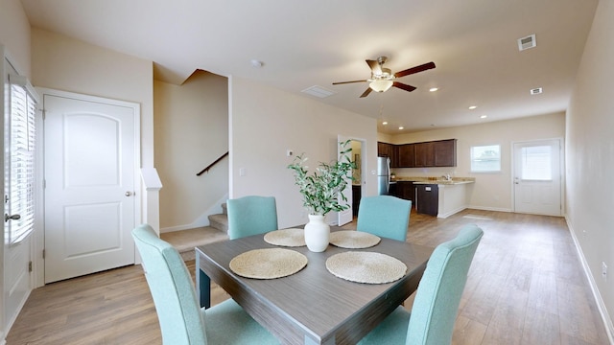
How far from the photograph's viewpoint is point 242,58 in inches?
118

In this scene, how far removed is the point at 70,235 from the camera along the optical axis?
2.57 meters

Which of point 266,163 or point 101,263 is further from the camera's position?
point 266,163

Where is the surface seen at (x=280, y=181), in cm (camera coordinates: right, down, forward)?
(-45, 15, 411)

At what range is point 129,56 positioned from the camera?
2.90 metres

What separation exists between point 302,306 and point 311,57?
281 centimetres

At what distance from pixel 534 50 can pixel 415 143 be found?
5.51m

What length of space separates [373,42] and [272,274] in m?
2.53

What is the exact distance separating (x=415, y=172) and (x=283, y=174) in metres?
6.00

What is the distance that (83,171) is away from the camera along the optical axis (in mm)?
2635

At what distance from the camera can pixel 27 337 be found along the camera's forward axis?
1.67m

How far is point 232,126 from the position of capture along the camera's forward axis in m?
3.50

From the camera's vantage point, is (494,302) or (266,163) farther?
(266,163)

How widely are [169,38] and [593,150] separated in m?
4.43

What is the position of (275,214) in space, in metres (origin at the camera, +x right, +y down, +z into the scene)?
(-0.28, 0.37, 2.17)

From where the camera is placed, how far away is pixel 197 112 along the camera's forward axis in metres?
4.30

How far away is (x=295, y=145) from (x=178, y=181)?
2.10 metres

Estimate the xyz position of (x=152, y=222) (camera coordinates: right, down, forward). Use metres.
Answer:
(-1.81, 0.59, 2.82)

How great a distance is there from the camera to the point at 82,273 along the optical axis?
263 cm

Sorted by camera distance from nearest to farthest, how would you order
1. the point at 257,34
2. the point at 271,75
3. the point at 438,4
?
the point at 438,4
the point at 257,34
the point at 271,75

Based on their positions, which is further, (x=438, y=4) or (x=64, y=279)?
(x=64, y=279)

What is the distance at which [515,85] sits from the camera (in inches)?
154

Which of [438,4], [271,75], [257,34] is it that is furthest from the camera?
[271,75]
